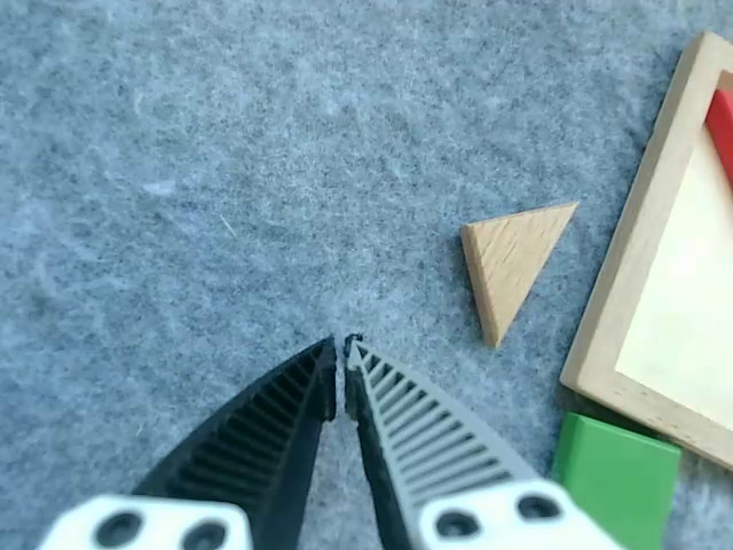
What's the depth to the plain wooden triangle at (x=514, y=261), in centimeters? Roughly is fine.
About 14 centimeters from the camera.
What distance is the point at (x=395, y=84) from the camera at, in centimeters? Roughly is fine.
15 centimeters, roughly.
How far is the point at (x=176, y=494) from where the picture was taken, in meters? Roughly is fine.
The depth is 0.08 meters.
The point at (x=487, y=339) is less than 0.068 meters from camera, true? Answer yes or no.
No.
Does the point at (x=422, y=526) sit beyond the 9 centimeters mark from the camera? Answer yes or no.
No.
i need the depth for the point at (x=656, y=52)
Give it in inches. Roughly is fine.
Close to 7 inches.
